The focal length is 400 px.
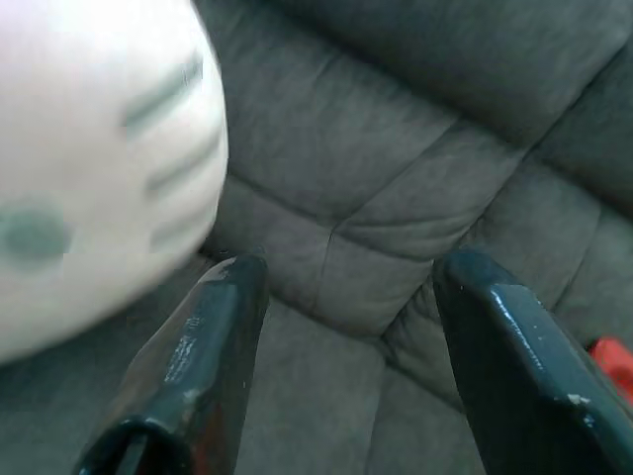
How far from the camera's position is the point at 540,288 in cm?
46.5

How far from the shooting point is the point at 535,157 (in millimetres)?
447

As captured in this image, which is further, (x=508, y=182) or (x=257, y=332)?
(x=508, y=182)

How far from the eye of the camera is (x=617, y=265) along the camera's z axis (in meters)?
0.44

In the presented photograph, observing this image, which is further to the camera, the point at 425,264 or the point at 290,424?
the point at 425,264

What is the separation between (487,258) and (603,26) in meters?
0.41

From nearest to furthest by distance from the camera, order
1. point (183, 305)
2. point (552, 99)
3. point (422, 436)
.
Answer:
point (183, 305) < point (552, 99) < point (422, 436)

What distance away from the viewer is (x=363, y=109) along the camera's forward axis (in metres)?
0.44

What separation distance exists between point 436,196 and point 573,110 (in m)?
0.16

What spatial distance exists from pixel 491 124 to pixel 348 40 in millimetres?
178

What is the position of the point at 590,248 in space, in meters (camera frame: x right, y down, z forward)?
(0.306, 0.018, 0.446)

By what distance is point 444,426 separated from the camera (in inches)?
19.69

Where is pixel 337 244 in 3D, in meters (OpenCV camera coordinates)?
(0.025, 0.015, 0.492)

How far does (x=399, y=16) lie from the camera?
385mm

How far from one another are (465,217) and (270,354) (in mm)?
277

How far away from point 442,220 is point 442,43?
19.0cm

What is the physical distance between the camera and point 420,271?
19.73 inches

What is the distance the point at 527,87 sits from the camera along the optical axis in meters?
0.40

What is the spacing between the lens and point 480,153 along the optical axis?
44.8cm

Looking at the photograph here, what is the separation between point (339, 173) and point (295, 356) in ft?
0.72

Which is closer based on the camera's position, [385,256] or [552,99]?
[552,99]

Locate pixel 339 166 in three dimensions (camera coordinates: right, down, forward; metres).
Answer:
(0.025, -0.075, 0.453)

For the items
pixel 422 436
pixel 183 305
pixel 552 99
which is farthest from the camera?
pixel 422 436
